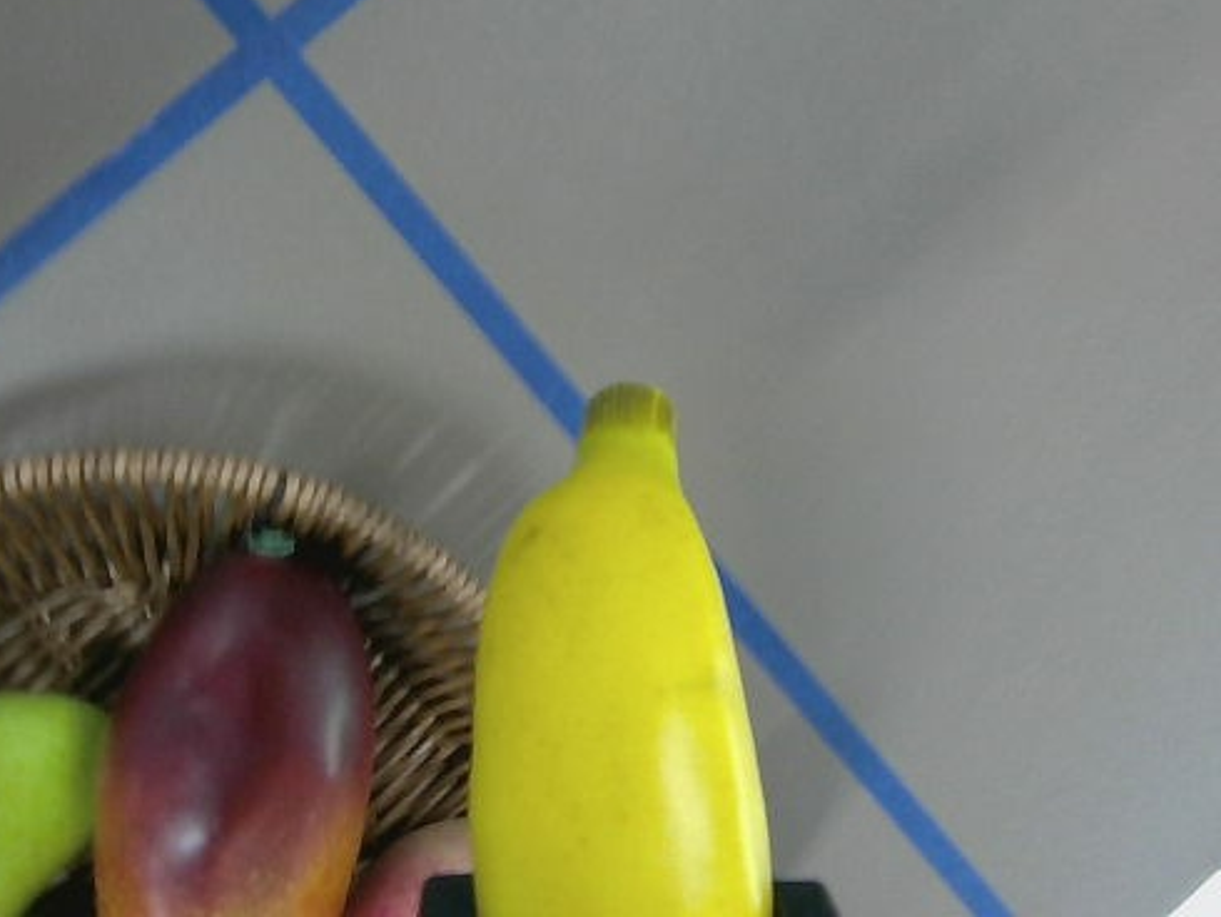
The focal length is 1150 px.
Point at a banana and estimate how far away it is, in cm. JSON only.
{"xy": [614, 781], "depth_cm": 13.4}
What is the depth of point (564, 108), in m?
0.299
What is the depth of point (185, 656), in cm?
25.3
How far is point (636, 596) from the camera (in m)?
0.145
